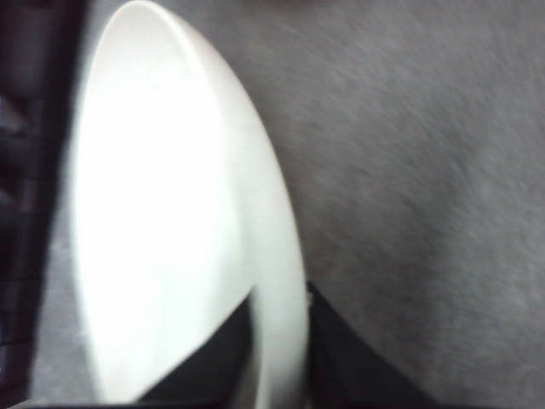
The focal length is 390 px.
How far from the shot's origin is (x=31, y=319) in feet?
0.947

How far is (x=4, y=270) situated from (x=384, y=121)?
0.268 meters

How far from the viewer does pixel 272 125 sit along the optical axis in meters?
0.177

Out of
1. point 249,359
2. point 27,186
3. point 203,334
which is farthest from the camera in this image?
point 27,186

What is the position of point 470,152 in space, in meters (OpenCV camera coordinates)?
(0.065, -0.018, 0.135)

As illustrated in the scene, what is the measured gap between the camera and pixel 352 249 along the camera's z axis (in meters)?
0.158

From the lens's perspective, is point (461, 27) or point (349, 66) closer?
point (461, 27)

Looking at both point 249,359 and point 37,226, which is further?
point 37,226

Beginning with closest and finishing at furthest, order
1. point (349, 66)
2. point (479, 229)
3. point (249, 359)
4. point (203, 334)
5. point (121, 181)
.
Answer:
point (249, 359)
point (479, 229)
point (349, 66)
point (203, 334)
point (121, 181)

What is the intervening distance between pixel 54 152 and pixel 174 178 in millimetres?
127

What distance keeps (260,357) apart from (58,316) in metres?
0.249

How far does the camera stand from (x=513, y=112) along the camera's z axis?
0.422 feet

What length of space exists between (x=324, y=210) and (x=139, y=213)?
0.115 metres

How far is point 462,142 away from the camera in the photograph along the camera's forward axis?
13.6 cm

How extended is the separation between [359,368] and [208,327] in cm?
11.2

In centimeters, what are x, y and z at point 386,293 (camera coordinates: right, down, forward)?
(4.0, 3.5, 15.2)

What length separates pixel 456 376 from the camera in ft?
0.457

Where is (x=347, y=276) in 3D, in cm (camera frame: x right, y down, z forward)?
(2.6, 3.0, 16.0)

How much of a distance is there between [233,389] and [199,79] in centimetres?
6.6

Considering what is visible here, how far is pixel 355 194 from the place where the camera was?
0.514ft

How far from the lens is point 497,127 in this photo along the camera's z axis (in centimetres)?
13.1

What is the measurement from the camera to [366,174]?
0.154 metres

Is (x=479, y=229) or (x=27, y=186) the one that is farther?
(x=27, y=186)
